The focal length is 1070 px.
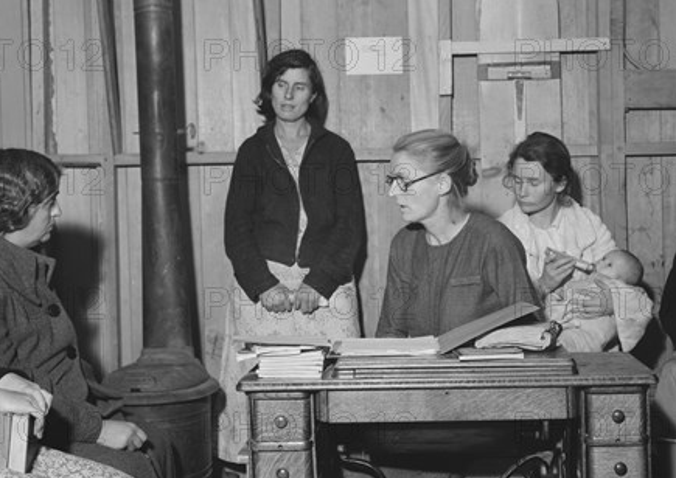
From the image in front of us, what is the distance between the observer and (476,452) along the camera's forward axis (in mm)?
3938

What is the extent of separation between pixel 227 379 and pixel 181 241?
716 mm

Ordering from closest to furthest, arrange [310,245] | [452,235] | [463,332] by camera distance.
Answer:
[463,332], [452,235], [310,245]

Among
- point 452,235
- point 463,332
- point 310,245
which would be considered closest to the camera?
point 463,332

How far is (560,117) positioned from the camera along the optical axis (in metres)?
5.55

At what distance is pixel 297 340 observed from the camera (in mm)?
3299

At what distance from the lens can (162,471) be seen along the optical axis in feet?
13.1

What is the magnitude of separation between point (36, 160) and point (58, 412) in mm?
885

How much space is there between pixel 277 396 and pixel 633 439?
3.38 feet

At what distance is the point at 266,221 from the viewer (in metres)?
5.13

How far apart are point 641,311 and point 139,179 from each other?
8.67 ft

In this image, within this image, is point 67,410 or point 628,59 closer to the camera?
point 67,410

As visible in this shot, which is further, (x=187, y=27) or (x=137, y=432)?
(x=187, y=27)

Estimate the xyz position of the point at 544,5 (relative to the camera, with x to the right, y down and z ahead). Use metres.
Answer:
(1.07, -1.21, 5.49)

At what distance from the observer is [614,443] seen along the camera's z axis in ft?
9.99

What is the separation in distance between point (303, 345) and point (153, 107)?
2184 millimetres

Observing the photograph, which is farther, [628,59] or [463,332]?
[628,59]

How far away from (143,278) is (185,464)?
983 mm

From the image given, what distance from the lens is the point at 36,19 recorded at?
547cm

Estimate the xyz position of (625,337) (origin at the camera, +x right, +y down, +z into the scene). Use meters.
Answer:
(1.26, 0.43, 4.66)

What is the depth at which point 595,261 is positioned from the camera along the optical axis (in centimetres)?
487

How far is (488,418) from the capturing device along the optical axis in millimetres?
3058

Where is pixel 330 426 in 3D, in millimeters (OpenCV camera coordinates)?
(-28, 674, 3837)
